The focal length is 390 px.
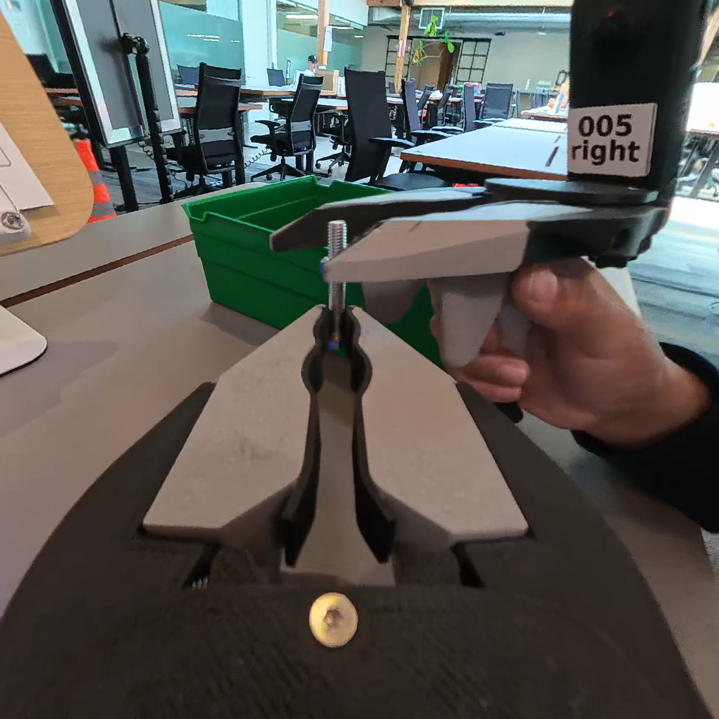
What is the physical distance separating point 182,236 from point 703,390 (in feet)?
1.97

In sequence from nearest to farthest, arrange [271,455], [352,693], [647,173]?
[352,693], [271,455], [647,173]

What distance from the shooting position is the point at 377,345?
0.358ft

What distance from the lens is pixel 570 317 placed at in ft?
0.56

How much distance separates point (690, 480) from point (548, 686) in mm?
254

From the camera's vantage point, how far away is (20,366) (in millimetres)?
303

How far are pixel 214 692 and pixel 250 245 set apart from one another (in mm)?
332

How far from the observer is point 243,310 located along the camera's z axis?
0.40m

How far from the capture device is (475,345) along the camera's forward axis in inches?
6.14

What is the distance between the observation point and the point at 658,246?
3.36m

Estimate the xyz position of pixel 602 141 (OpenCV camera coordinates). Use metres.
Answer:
(0.110, -0.101, 0.184)

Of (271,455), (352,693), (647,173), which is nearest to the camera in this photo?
(352,693)

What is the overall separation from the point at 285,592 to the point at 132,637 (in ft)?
0.06

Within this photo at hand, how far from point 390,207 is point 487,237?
55 mm

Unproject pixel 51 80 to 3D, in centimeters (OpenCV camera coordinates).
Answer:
(-322.7, -293.4, 381.1)

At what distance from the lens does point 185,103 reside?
2618 mm

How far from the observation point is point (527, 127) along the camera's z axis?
10.735 feet

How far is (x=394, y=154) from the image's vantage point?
453.8 cm

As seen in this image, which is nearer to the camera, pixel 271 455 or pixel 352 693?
pixel 352 693

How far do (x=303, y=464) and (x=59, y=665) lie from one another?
42mm

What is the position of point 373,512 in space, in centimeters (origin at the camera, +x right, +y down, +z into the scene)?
(0.2, 2.7, 7.3)

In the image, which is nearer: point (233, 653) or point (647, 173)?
point (233, 653)
